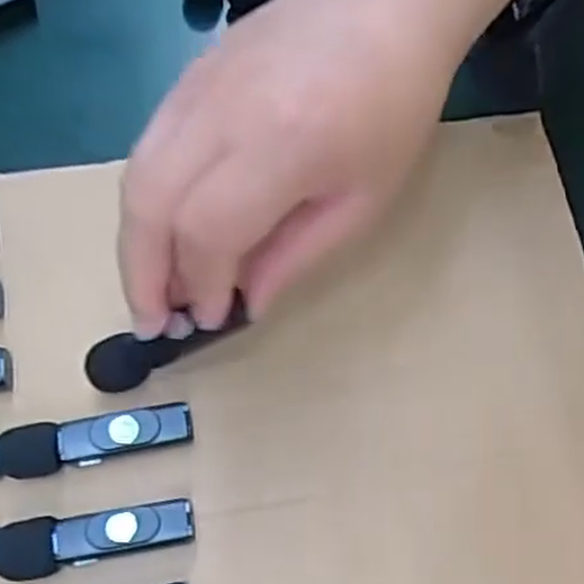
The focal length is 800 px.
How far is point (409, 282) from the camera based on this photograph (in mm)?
319

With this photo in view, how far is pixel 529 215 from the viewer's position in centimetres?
33.5

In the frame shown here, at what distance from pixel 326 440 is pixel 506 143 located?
15.4 centimetres

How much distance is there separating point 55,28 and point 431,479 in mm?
289

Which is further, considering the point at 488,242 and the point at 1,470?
the point at 488,242

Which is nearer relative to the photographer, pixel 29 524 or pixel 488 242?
pixel 29 524

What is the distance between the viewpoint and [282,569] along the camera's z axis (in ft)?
0.897

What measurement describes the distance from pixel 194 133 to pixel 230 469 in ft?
0.395

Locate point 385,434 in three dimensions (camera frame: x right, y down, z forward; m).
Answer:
(0.035, 0.054, 0.293)

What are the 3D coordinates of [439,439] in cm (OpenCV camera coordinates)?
(5.5, 5.5, 29.0)

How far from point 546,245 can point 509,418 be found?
3.19 inches

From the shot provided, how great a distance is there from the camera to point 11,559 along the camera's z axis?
266mm

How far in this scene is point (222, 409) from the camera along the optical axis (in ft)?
0.985

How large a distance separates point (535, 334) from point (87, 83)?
0.240 meters

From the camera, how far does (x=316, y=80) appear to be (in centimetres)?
23.8

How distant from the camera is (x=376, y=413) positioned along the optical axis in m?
0.297

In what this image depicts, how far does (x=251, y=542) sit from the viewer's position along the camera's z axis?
0.910 ft

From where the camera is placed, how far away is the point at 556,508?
272 millimetres

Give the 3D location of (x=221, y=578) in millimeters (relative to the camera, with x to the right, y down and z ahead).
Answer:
(-25, 101, 272)

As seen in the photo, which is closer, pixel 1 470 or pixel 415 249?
pixel 1 470

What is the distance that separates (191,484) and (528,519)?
0.401ft
